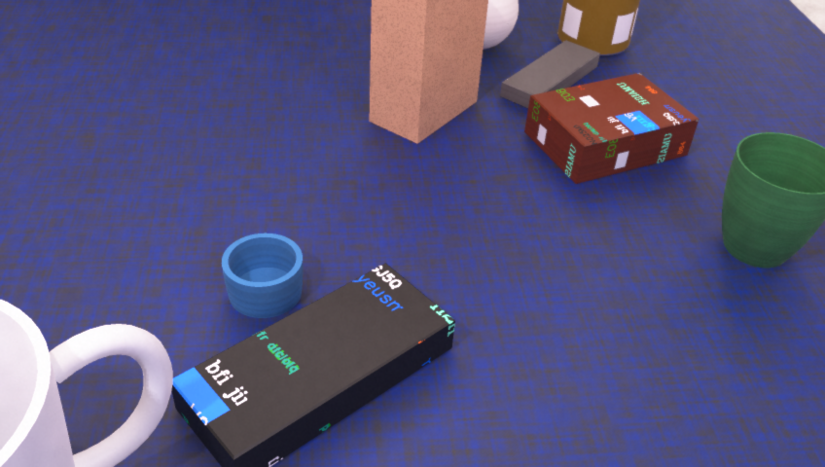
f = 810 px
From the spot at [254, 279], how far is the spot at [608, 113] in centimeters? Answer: 23.0 centimetres.
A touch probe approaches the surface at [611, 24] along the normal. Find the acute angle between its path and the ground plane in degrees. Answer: 0°.
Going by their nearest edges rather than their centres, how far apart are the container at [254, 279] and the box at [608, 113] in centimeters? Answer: 17.2 centimetres.
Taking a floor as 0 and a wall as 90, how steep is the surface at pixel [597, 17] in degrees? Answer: 90°.
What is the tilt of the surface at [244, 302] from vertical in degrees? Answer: 4°.
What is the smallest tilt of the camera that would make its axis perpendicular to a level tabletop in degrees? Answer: 50°.
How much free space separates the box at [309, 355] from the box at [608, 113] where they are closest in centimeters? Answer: 14.2 centimetres.
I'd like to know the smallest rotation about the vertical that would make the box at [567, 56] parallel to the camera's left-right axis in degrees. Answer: 51°.
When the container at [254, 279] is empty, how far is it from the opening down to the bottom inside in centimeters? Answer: 1.9 centimetres.
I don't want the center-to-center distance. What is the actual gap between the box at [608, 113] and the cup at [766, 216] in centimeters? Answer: 5.7 centimetres.
